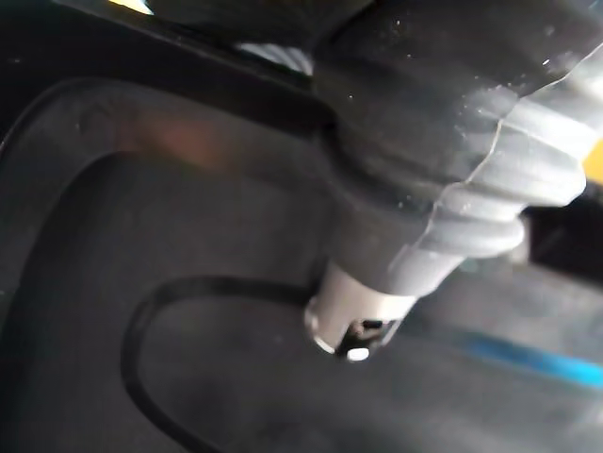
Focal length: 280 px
More than 100 millimeters between the camera and the spot at pixel (342, 27)? Return a boolean.
False
Which lies at a shorter distance from the camera: the spot at pixel (245, 16) or the spot at pixel (500, 159)? Use a full sentence.
The nearer to the camera, of the spot at pixel (245, 16) and the spot at pixel (500, 159), is the spot at pixel (500, 159).
Compute the depth of the spot at pixel (438, 182) in camera coordinates. (in mm) Use a full sentence.
The photo places the spot at pixel (438, 182) at a depth of 74 millimeters.
Can you tell how far the spot at pixel (198, 157) is from the camera in mm? Use a full sentence.
Looking through the camera, the spot at pixel (198, 157) is about 144 millimeters away.
How far is the spot at pixel (8, 226) from me, looking through this camera in mm? Use a full sentence.
The spot at pixel (8, 226) appears at a camera distance of 136 millimeters.
